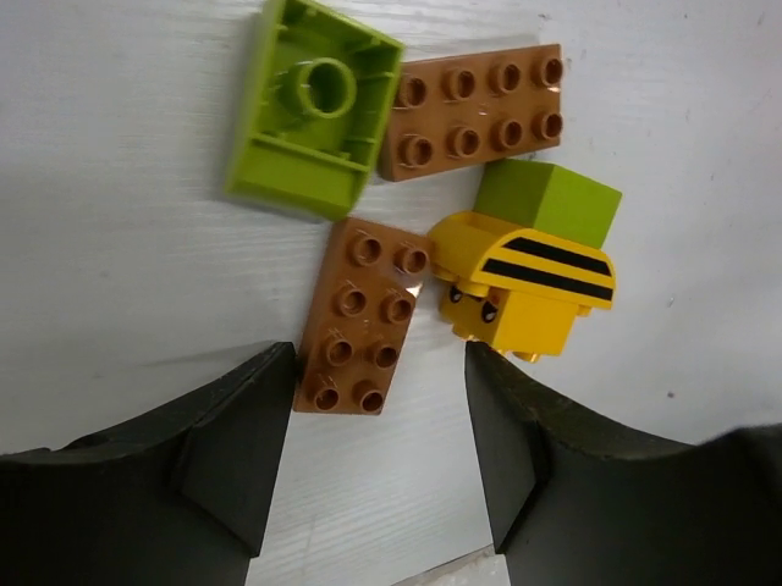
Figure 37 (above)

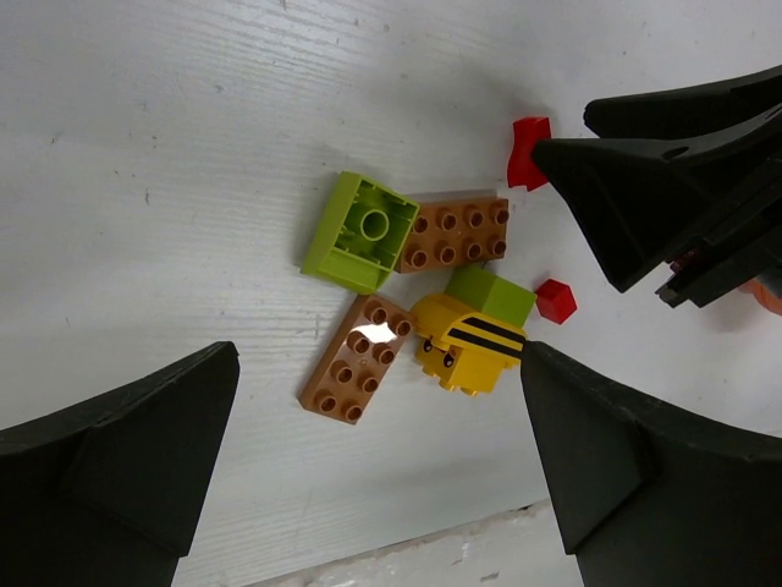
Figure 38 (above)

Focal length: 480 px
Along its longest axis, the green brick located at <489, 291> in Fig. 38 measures 4.4 cm.
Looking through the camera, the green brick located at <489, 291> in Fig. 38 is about 22.9 cm away.
